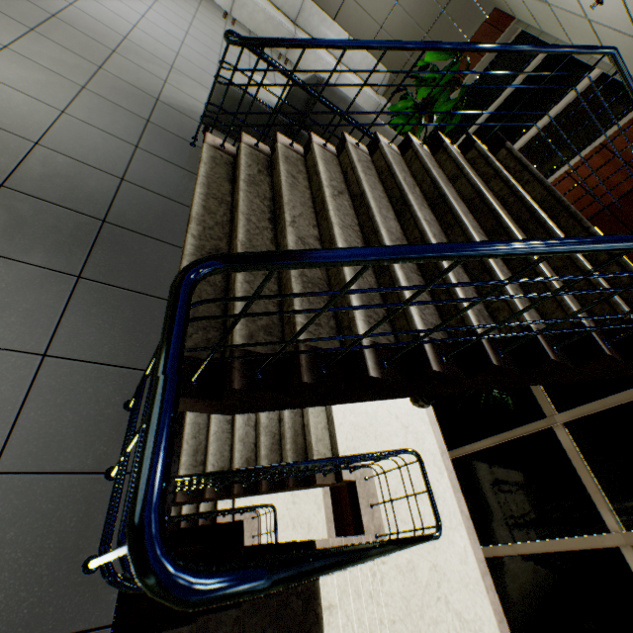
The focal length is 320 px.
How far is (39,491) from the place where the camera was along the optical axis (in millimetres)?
1215

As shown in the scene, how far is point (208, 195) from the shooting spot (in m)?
2.54

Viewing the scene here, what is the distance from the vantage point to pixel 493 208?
2559 mm

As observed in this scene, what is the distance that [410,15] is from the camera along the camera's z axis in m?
7.14

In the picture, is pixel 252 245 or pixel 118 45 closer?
pixel 252 245

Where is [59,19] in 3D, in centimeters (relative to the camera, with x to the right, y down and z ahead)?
(-247, -286, 305)

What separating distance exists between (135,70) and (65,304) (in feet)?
10.1

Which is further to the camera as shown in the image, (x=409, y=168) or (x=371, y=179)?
(x=409, y=168)

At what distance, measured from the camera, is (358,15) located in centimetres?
704

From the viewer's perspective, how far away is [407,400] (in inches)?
223

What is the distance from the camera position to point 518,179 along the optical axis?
3098mm

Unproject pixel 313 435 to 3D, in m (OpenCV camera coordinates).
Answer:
(-0.05, 1.64, 4.34)

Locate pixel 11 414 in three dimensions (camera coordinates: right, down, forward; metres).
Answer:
(-1.24, 0.40, 1.29)

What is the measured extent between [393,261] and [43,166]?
236 cm

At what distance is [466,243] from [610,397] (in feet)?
14.9

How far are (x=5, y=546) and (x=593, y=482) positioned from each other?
5.55m

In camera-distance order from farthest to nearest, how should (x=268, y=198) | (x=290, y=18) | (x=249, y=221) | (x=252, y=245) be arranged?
(x=290, y=18) → (x=268, y=198) → (x=249, y=221) → (x=252, y=245)

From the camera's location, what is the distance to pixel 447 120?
6988 mm

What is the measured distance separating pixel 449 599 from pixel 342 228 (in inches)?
184

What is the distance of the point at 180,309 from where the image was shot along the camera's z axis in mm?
863

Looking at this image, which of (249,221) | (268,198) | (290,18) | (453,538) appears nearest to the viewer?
(249,221)

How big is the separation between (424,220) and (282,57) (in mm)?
7106

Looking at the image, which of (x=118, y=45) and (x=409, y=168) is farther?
(x=118, y=45)
